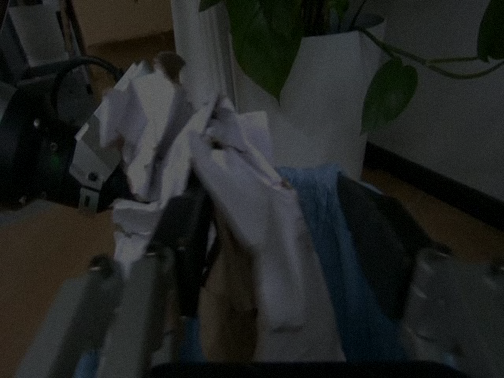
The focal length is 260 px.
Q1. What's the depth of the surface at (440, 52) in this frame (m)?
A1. 0.703 meters

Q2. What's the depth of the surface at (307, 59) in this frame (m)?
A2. 0.486 meters

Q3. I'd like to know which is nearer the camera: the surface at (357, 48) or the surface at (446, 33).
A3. the surface at (357, 48)

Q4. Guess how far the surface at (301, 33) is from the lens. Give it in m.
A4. 0.373 meters

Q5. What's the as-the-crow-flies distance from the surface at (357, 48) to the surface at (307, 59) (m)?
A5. 0.102 meters

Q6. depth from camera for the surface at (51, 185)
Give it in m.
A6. 0.169 meters

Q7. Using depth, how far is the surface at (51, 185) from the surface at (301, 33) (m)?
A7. 0.340 meters

